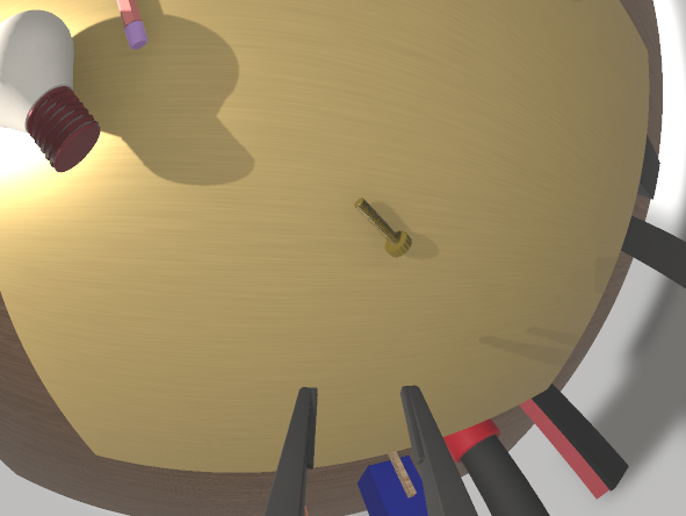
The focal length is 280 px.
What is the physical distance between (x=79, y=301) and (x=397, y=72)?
219 millimetres

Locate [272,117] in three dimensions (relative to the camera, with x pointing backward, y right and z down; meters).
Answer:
(-0.110, -0.031, -0.062)

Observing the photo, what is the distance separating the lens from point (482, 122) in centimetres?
13.9

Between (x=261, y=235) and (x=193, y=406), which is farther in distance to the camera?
(x=193, y=406)

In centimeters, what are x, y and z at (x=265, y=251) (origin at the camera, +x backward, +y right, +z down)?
(-13.6, -3.9, -0.3)

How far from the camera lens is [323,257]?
0.146 m

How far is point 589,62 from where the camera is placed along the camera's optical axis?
139 mm

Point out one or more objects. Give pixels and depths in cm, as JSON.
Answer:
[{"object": "bolt", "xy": [396, 241], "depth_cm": 14.3}]

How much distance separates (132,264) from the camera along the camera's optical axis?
0.117m

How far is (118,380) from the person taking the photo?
14.1 cm

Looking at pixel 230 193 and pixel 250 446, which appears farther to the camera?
pixel 250 446

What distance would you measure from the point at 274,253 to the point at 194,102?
83 millimetres

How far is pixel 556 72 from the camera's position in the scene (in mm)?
136

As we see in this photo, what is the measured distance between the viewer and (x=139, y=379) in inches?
5.72

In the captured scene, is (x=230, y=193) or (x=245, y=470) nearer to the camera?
(x=230, y=193)

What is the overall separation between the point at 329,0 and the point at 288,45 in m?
0.032

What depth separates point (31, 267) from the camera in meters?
0.093

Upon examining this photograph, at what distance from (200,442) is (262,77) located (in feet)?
0.895
